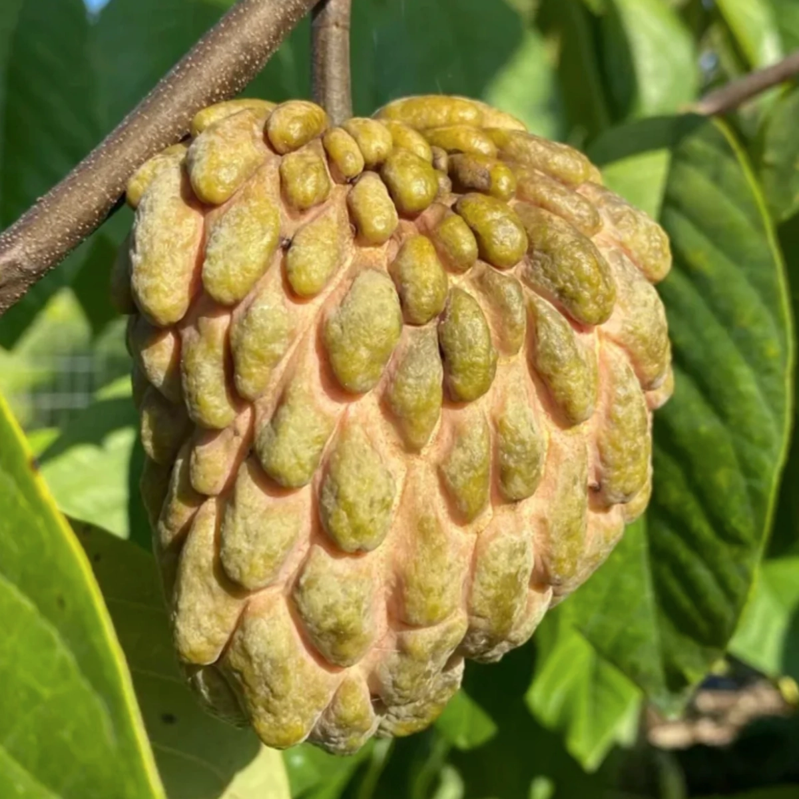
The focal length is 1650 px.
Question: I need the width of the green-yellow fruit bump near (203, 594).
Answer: 0.010 metres

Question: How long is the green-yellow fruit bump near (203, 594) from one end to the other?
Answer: 0.024 metres

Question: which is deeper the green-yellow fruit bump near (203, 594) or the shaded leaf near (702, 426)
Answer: the shaded leaf

